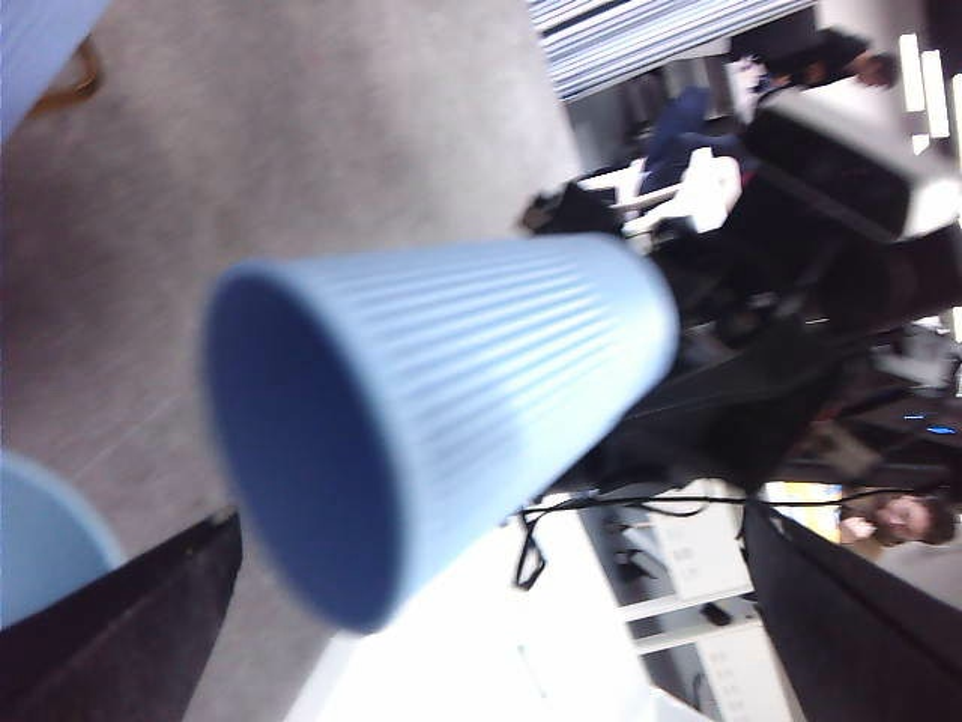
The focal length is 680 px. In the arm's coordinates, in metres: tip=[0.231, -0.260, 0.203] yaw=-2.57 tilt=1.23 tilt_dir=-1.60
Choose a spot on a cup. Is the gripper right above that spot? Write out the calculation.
Cup: at (435, 423)
Going straight down, the gripper lands at: (497, 525)
Gap right in the image ≈ -0.031 m
Gap up in the image ≈ 0.006 m
Image right, in the arm's axes = (cos(yaw), sin(yaw)) = (cos(-2.57), sin(-2.57)) = (-0.841, -0.541)
Image up, in the arm's axes = (-sin(yaw), cos(yaw)) = (0.541, -0.841)
Move = gap right × image right + gap up × image up = -0.031 × (-0.841, -0.541) + 0.006 × (0.541, -0.841) = (0.029, 0.012) m
Target = tip + move = (0.231, -0.260) + (0.029, 0.012) = (0.260, -0.248) m
Distance to move = √(0.029² + 0.012²) = 0.031 m
Lined up (within 0.02 m)? 0.031 ≥ 0.02, so no
